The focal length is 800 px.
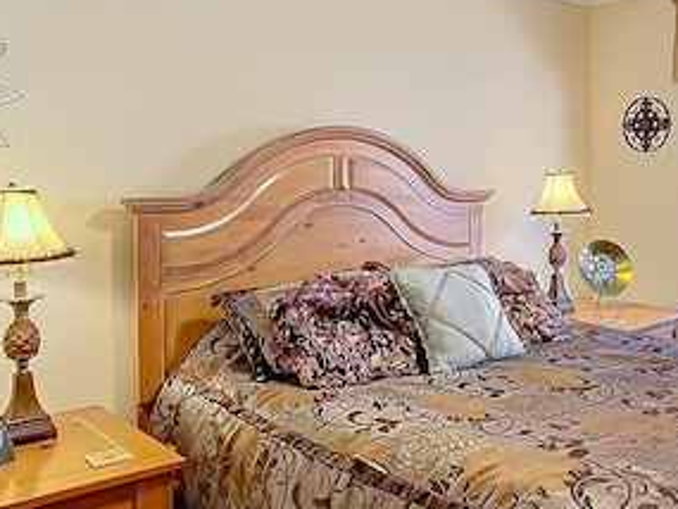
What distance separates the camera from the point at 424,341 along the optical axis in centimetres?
277

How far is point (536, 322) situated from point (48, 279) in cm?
173

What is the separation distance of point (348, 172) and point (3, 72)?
133 centimetres

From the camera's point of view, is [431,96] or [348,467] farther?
[431,96]

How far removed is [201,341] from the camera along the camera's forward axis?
3.07 meters

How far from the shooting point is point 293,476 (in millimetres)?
2202

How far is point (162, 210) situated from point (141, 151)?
243 millimetres

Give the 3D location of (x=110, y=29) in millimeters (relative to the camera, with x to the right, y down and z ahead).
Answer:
(-790, -806, 2954)

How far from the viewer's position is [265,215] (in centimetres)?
326

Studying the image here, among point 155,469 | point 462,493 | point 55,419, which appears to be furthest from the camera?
point 55,419

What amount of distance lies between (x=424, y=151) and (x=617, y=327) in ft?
4.02

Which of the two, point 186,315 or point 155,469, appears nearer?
point 155,469

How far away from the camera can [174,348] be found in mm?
3075

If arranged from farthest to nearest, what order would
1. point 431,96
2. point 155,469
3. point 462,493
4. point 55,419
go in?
point 431,96 → point 55,419 → point 155,469 → point 462,493

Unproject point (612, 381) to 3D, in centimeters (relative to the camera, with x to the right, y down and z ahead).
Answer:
(86, 40, 244)

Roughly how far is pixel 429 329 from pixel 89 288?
1.18m

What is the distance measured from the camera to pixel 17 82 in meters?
2.80

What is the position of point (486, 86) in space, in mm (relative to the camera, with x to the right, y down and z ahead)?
(770, -876, 4044)

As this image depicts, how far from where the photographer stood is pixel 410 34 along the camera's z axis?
373 centimetres

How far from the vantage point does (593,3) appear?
4466mm

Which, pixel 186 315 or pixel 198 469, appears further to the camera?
pixel 186 315

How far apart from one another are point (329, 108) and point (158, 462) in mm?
1704

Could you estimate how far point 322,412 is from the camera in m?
2.31
